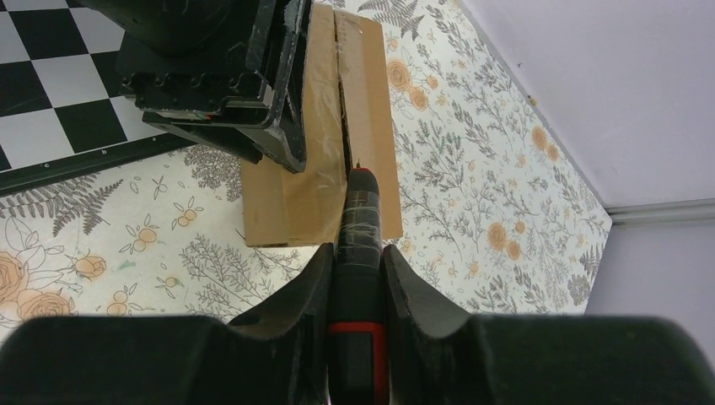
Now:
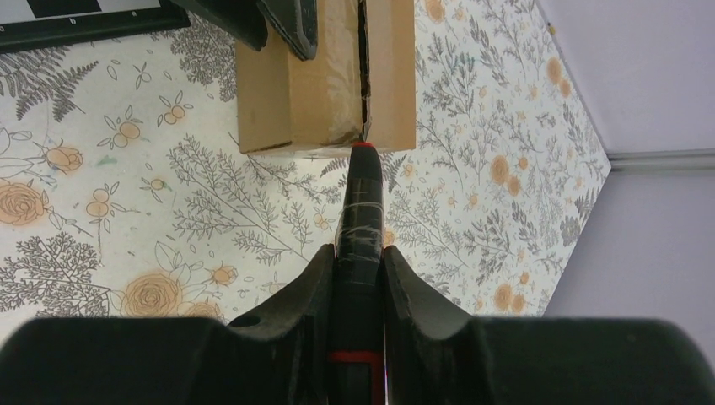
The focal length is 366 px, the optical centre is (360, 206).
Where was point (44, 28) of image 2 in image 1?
[81, 160]
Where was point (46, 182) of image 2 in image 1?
[73, 289]
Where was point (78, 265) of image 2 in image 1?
hidden
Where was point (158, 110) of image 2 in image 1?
[172, 215]
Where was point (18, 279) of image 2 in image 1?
hidden
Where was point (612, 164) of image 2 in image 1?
[613, 219]
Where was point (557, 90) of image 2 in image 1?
[545, 155]
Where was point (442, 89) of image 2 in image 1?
[432, 167]
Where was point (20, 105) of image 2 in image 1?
[56, 224]
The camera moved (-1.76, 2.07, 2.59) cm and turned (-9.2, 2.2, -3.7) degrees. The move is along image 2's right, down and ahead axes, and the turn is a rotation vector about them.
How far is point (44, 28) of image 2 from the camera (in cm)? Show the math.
In image 1: (81, 160)
Lens distortion: small
Without the rotation = (81, 160) rotated by (9.2, -2.2, 3.7) degrees = (52, 76)
Parallax in y = 76 - 28 = 48 px
Pixels from centre = 76 - 206 = -130 px
Depth = (focal length * move down - pixels from centre * move ahead) / parallax = (366 * 2.07 - (-130) * 2.59) / 48 = (757.62 - (-336.7)) / 48 = 1094.32 / 48 = 22.8 cm
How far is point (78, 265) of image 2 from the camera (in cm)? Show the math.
In image 1: hidden, so can't triangulate
Depth by eye ~ 25.5 cm
